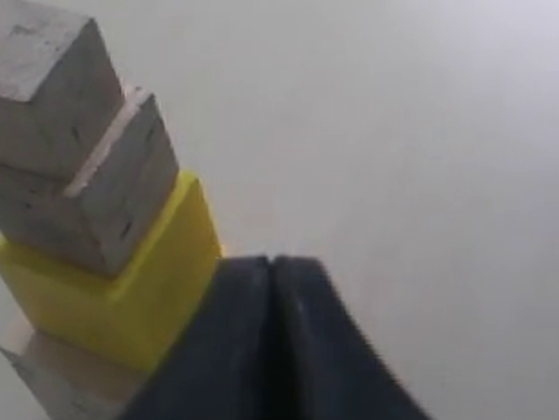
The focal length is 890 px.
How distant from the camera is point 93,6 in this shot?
0.627 meters

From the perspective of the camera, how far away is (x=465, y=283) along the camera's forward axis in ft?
1.514

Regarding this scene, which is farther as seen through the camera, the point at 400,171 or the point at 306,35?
the point at 306,35

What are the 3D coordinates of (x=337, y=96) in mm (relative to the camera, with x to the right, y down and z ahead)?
(36, -69, 546)

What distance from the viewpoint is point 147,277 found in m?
0.332

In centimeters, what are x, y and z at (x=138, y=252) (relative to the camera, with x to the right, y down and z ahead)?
(-5.1, 1.5, 32.8)

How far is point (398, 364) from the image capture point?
0.440 meters

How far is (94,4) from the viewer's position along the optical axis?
62.8 cm

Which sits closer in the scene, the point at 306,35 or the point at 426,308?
the point at 426,308

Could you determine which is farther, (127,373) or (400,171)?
(400,171)

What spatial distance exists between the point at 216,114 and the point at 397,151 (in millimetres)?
115

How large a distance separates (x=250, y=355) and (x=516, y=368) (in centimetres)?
36.3

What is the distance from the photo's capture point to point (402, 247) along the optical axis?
478 millimetres

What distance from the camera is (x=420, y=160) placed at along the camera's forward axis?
50.9 centimetres

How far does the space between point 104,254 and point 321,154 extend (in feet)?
0.767

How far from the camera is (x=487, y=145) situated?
0.509m

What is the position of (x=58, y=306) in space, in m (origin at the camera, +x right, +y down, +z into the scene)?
(-0.084, 0.036, 0.347)

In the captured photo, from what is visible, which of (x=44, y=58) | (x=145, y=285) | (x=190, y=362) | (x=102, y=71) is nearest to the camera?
(x=190, y=362)

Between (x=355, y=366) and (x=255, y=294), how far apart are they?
0.060 ft

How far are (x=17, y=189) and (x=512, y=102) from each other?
0.328 metres

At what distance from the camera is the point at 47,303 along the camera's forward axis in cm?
34.9

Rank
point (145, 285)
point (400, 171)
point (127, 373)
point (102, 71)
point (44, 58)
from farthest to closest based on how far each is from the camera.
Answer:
point (400, 171), point (127, 373), point (145, 285), point (102, 71), point (44, 58)

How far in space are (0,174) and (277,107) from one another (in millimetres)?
274
